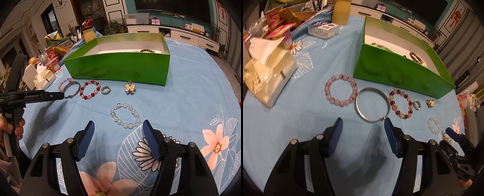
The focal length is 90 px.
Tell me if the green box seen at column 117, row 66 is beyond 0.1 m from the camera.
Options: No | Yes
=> Yes
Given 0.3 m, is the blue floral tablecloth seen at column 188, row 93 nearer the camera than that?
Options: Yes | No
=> Yes
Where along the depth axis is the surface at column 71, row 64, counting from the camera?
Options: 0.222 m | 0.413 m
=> 0.222 m
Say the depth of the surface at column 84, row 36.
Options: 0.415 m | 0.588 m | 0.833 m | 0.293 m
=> 0.415 m
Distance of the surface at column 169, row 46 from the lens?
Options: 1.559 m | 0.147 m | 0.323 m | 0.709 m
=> 0.323 m
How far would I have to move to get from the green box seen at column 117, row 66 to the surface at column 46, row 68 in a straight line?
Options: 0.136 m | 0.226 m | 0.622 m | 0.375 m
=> 0.375 m
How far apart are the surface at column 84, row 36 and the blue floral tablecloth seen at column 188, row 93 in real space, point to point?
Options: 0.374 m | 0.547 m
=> 0.547 m
